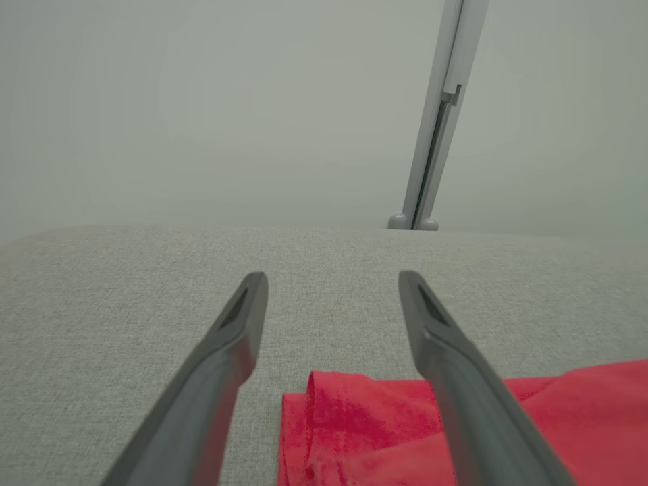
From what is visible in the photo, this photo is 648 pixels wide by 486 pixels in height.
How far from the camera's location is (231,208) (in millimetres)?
725

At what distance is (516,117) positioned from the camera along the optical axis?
24.12 inches

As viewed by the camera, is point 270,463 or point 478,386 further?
point 270,463

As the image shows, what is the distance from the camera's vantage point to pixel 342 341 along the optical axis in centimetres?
22.9

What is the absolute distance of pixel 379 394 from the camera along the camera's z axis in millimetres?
191

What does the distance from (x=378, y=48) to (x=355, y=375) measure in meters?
0.561

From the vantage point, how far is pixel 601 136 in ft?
2.053

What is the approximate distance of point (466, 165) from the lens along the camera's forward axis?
0.664 meters

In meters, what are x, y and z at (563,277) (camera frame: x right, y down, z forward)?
(0.242, 0.035, 0.315)

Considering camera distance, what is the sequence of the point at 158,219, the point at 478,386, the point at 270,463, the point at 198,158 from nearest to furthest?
1. the point at 478,386
2. the point at 270,463
3. the point at 198,158
4. the point at 158,219

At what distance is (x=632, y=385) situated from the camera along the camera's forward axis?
19.8cm

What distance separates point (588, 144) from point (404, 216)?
392 millimetres

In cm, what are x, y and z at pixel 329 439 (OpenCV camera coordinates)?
(0.3, 10.5, 17.0)

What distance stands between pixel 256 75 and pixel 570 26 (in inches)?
21.31

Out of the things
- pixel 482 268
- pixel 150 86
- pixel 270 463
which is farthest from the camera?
pixel 150 86

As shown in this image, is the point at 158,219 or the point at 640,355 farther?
the point at 158,219

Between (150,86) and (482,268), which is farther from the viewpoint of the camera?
(150,86)

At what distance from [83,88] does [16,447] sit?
63.5 cm

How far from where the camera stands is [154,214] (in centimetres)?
73.0

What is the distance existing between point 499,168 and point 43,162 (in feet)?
2.996

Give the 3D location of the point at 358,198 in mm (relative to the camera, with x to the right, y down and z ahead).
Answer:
(76, -96, 715)

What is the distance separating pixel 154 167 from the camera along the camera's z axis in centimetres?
67.6

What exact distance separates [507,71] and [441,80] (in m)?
0.115
